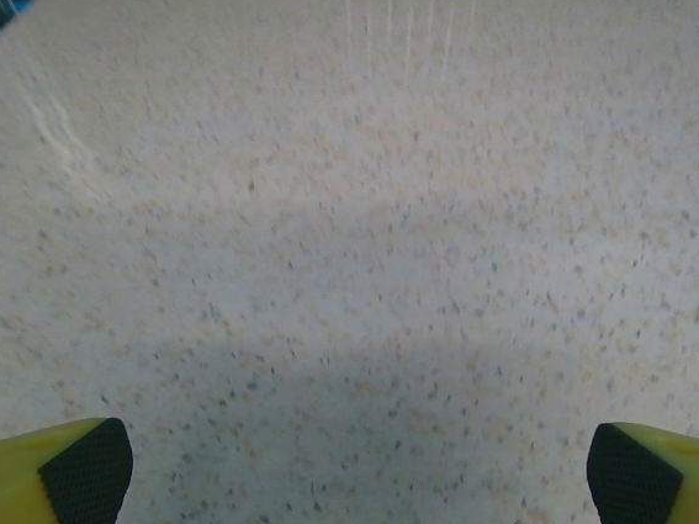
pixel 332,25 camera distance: 359 mm
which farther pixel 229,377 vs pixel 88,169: Pixel 88,169
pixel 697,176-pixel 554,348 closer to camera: Pixel 554,348
